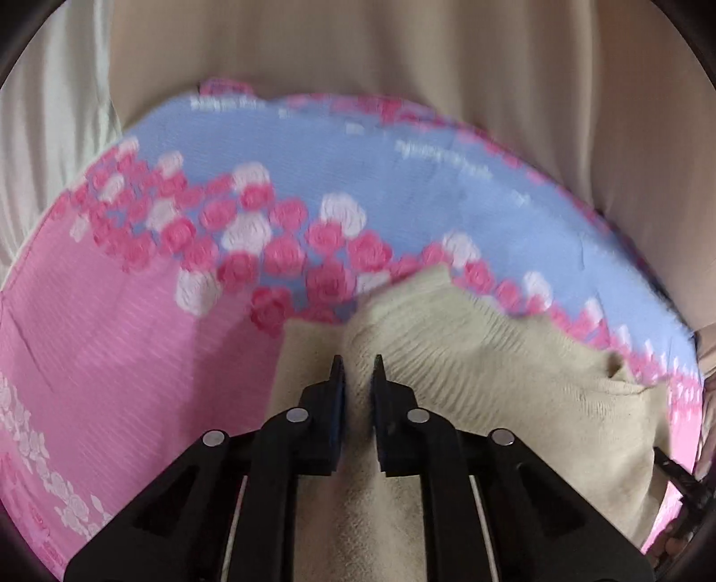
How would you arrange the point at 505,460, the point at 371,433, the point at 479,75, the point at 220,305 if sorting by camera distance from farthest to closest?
1. the point at 479,75
2. the point at 220,305
3. the point at 371,433
4. the point at 505,460

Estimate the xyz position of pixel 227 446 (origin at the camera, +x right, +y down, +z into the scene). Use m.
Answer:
(-0.036, 0.041, 0.062)

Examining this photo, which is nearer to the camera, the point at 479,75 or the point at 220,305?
the point at 220,305

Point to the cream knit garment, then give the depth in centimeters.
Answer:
(492, 385), 14.3 centimeters

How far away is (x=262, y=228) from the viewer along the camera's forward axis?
7.31 inches

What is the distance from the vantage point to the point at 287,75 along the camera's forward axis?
26.1cm

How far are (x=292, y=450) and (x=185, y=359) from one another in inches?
4.43

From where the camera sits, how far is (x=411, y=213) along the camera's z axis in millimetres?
216

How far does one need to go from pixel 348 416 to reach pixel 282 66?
379 millimetres

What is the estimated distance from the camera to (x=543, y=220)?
0.804 feet

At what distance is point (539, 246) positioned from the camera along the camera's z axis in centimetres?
23.2

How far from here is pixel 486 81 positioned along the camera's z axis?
0.232m

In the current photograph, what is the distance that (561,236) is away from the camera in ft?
0.799

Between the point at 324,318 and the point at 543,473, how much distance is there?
0.145 meters

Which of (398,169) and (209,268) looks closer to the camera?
(209,268)

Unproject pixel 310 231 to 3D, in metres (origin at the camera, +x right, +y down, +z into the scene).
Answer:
(-0.034, -0.046, 0.192)

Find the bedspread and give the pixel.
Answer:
[112,358]

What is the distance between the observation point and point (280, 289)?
17.2 cm

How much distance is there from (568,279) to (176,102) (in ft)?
1.622
